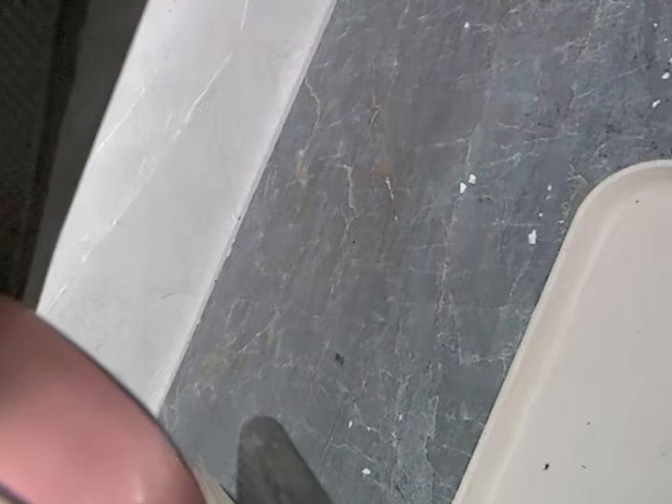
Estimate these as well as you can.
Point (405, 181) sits 46 cm from the camera.
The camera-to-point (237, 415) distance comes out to 51 cm.
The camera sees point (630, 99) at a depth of 37 cm.
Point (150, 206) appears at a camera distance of 57 cm.
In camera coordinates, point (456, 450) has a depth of 38 cm.
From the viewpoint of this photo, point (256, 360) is 52 cm away.
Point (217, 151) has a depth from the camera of 60 cm.
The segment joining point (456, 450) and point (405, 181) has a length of 15 cm.
